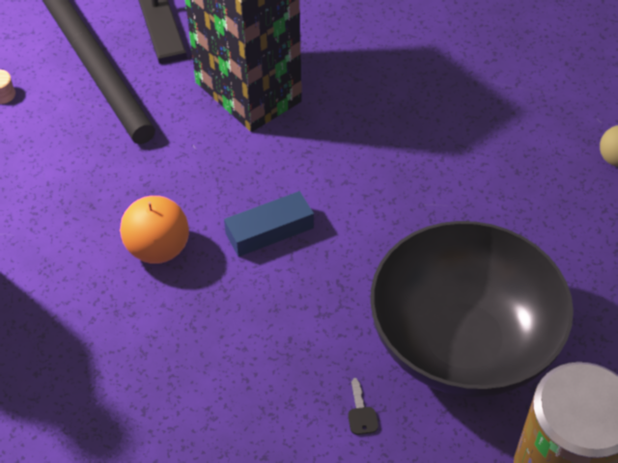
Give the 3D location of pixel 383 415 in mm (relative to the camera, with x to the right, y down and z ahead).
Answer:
(60, 148, 862)

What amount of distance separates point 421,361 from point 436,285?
76 millimetres

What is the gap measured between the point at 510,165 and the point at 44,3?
0.53m

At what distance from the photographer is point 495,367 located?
34.73 inches

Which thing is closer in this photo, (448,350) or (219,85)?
(448,350)

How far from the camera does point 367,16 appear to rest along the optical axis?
1154 millimetres

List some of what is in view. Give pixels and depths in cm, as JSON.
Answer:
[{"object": "block", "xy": [268, 223], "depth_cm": 95.5}]

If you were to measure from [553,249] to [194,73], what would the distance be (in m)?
0.40

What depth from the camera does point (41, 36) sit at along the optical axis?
3.740 feet

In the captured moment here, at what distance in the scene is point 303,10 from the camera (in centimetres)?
116.2

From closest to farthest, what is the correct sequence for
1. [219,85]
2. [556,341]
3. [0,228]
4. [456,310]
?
1. [556,341]
2. [456,310]
3. [0,228]
4. [219,85]

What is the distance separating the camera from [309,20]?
1151 millimetres

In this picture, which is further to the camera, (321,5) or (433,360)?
(321,5)

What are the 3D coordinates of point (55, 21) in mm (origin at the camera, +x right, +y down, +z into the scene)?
(-270, -224, 1140)

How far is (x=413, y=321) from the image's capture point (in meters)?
0.91

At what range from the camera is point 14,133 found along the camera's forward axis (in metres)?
1.05

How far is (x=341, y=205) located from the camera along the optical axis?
994mm

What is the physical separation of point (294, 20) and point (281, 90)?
0.08m
